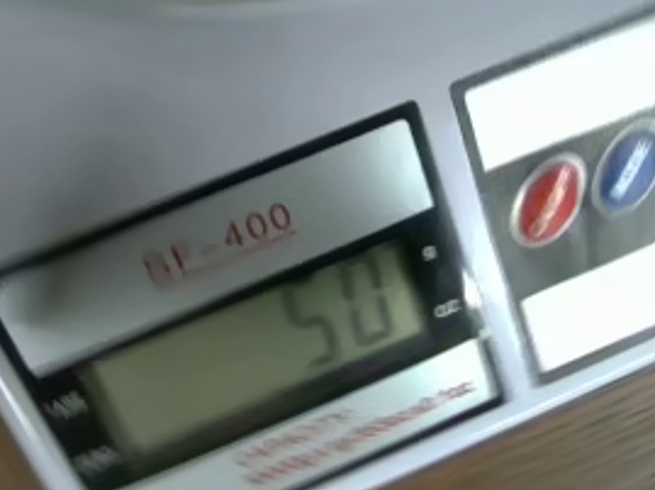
What's the physical length of the display at (332, 318)? -> around 0.050 meters
What's the z-distance of the display at (332, 318) from the camera? -> around 0.123 meters
